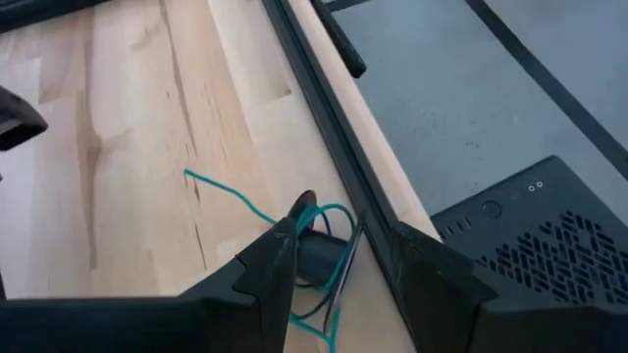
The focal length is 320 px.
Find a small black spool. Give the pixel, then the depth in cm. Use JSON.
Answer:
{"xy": [319, 257], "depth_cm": 16.6}

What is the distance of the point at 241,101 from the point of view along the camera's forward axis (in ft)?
0.881

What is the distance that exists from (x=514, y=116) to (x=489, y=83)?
157 mm

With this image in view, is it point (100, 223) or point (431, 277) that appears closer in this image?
point (431, 277)

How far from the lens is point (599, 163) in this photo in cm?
98.6

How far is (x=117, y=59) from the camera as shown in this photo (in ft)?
1.007

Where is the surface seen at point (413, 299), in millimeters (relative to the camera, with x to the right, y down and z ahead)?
(26, 32, 84)

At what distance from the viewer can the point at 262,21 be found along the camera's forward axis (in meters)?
0.310

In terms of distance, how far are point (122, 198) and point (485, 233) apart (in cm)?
37.9

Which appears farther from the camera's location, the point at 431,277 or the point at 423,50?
the point at 423,50

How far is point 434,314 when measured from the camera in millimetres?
74

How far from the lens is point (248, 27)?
0.307 metres

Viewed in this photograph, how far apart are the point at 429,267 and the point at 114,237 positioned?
229 millimetres

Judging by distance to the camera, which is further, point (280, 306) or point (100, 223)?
point (100, 223)

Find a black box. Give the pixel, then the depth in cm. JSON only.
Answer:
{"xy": [531, 235], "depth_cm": 37.1}

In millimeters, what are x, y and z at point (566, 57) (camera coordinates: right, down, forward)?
(946, -456, 1182)

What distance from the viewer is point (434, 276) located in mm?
73

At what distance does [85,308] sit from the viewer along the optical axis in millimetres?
34

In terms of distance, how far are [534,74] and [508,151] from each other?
0.367 metres
